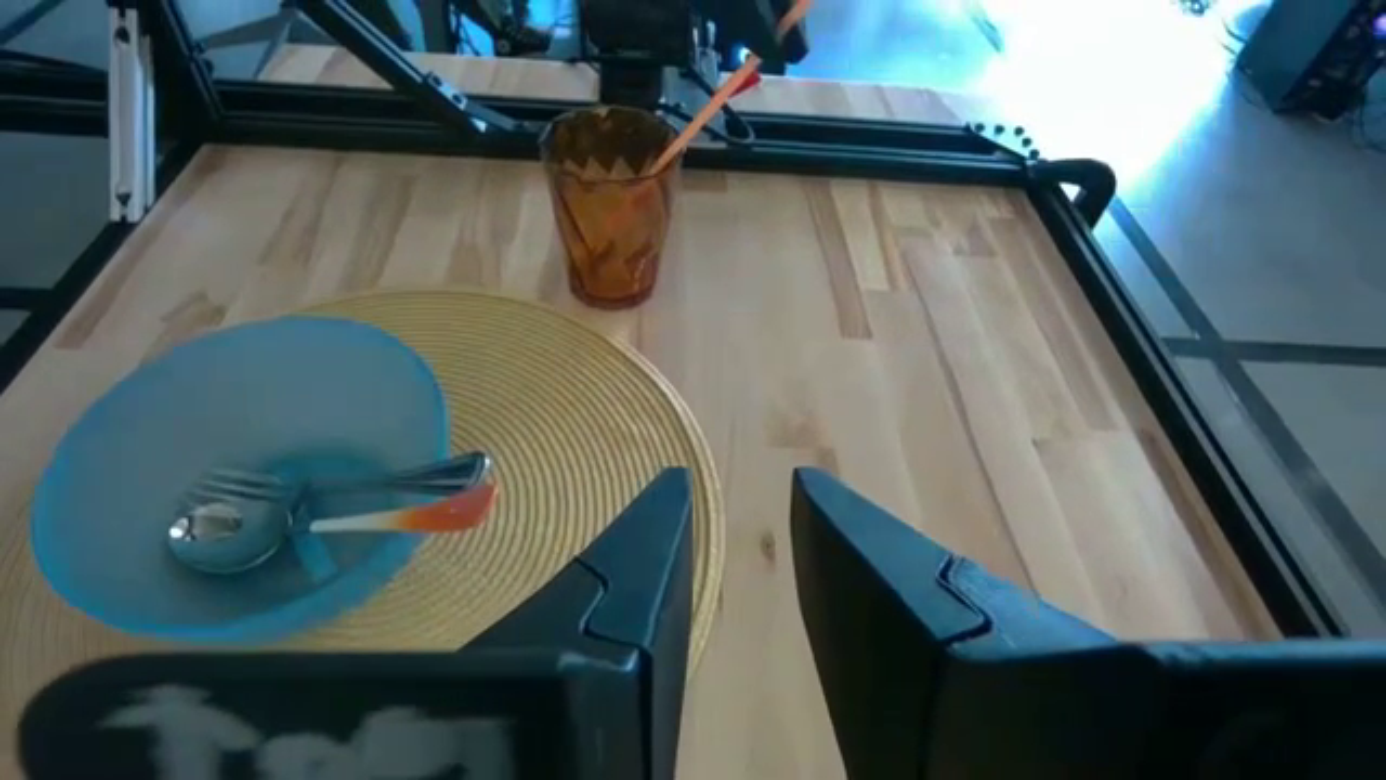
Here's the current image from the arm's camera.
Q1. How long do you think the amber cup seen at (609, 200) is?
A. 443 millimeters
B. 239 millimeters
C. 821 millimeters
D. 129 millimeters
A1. D

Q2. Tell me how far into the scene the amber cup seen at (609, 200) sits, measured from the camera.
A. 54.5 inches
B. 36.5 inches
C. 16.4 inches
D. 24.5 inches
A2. C

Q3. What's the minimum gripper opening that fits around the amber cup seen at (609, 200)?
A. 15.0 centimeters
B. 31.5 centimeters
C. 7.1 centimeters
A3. C

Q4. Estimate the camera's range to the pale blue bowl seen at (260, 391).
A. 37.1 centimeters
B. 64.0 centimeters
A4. A

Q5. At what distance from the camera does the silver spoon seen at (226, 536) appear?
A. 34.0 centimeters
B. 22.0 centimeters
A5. A

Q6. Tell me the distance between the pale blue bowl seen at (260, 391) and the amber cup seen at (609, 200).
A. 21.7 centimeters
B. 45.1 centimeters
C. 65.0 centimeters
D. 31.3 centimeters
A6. A

